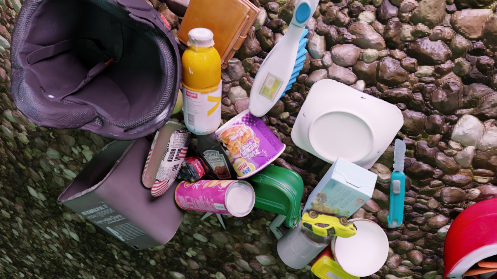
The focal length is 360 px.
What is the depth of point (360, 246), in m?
0.699
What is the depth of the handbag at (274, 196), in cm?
72.5
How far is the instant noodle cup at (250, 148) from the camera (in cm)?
66.2
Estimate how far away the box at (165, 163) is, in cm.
72.2
